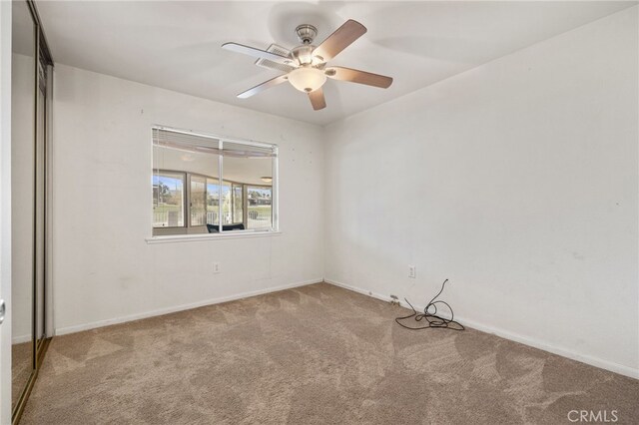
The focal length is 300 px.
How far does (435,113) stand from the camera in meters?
3.13

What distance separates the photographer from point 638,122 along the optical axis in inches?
78.0

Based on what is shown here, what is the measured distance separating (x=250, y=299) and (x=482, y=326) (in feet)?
8.40

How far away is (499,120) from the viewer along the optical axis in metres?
2.65

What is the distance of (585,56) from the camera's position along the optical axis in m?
2.20

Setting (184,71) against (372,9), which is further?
(184,71)

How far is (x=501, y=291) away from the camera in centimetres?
265

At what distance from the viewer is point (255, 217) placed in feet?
13.5

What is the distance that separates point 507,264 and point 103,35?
12.4 ft

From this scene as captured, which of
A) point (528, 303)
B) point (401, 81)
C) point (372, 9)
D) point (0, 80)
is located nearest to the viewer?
point (0, 80)

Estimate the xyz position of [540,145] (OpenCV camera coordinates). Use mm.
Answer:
(1787, -544, 2408)

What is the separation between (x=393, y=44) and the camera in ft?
7.80

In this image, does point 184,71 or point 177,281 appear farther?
point 177,281

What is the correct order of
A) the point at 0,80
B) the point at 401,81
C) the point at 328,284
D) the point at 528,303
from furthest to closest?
the point at 328,284 → the point at 401,81 → the point at 528,303 → the point at 0,80

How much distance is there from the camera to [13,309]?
1610mm

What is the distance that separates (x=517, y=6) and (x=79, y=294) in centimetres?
421

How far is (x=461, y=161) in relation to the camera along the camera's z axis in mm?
2934

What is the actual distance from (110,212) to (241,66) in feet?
6.26

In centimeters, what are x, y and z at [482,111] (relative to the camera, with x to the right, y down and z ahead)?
(151, -94, 276)

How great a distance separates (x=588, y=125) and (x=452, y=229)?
1.32m

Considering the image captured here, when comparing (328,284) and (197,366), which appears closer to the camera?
(197,366)

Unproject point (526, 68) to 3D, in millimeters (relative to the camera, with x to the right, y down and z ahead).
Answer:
(1724, -1200, 2480)

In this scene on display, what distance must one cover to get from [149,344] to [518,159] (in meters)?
3.50
